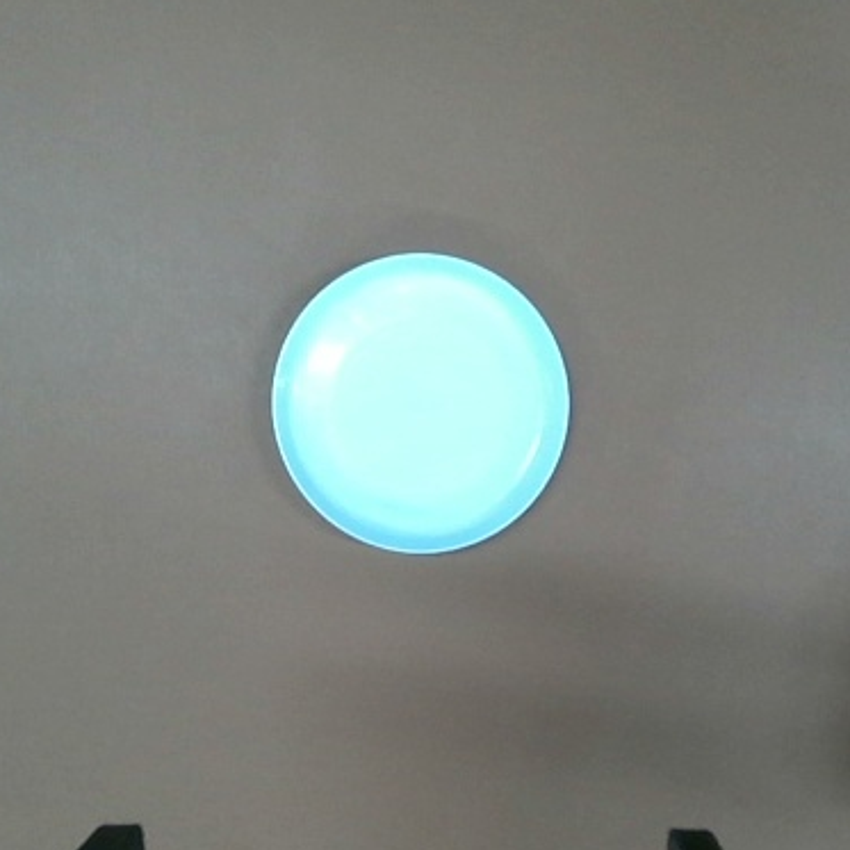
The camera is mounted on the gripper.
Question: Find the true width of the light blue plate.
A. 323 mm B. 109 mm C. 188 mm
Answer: C

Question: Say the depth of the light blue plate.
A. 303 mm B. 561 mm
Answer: B

